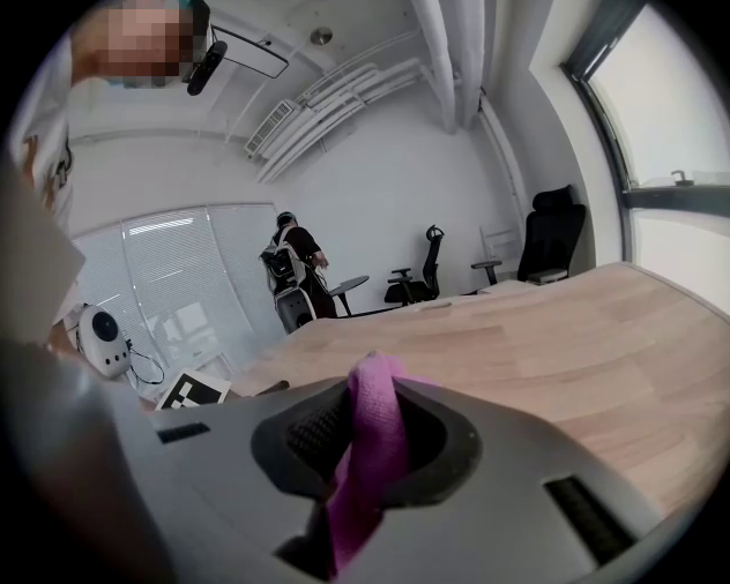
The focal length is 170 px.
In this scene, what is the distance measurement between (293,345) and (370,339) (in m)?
0.365

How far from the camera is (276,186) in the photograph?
2.567 metres

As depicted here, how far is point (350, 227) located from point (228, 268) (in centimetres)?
172.8

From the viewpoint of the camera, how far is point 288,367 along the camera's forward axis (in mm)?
497

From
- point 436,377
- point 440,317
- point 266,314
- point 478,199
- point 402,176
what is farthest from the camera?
point 266,314

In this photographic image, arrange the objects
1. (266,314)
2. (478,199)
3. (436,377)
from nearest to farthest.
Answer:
(436,377)
(478,199)
(266,314)

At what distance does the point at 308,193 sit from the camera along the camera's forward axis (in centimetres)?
246.9

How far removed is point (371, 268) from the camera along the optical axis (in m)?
2.418

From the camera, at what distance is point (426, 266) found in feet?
5.938

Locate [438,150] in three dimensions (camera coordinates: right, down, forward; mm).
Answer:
(821, -1608, 1563)

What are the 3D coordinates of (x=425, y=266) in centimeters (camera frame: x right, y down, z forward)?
(66.9, -28.8, 185.3)

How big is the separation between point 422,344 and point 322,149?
2.965m

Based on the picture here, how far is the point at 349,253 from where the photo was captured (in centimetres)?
249.1

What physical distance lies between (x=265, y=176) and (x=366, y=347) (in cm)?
308.3

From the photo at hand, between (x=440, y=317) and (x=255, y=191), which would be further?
(x=255, y=191)

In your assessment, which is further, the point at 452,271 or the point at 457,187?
the point at 452,271

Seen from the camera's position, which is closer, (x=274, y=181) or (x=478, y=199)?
(x=478, y=199)

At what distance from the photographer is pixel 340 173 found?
85.38 inches

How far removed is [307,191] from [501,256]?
2837 millimetres

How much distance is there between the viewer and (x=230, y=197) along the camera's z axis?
6.416 feet

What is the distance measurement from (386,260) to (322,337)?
180.4 cm

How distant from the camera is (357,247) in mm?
2408

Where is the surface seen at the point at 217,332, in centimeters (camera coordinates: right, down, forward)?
(-176.2, 49.0, 171.3)
